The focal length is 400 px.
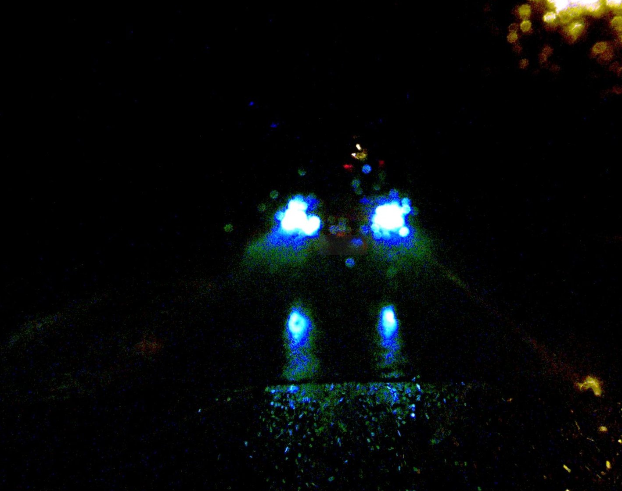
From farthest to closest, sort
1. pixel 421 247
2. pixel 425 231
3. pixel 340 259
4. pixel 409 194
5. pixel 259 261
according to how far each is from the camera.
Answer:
pixel 409 194 > pixel 425 231 > pixel 421 247 > pixel 259 261 > pixel 340 259

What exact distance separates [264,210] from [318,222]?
12.1 meters

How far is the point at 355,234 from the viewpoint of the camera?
600 centimetres

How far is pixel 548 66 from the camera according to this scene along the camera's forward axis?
12090mm

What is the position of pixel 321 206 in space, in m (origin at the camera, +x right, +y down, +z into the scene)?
(0.17, -0.66, 6.77)

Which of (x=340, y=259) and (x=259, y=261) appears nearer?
(x=340, y=259)

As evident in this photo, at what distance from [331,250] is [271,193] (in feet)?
77.3

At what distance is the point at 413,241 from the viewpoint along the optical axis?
9.50 metres

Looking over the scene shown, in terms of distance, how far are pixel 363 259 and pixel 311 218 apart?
3.35 ft

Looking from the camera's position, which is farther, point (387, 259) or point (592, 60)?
point (592, 60)

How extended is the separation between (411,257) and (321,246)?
2.48 metres

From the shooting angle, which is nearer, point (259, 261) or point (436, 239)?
point (259, 261)

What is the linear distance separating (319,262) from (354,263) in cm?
56

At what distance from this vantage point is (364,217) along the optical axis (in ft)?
20.3

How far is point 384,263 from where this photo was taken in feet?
20.1

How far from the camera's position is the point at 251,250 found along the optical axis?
891 centimetres

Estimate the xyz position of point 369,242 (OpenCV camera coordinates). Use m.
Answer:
(0.86, -0.04, 5.88)

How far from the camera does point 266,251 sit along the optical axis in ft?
29.9

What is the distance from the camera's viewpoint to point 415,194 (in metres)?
27.4

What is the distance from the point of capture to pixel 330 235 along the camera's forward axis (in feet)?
19.7

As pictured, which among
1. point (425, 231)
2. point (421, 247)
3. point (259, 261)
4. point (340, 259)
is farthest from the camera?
point (425, 231)

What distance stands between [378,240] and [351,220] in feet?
1.63

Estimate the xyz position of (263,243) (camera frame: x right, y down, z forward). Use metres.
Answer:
(-1.16, -0.07, 10.02)
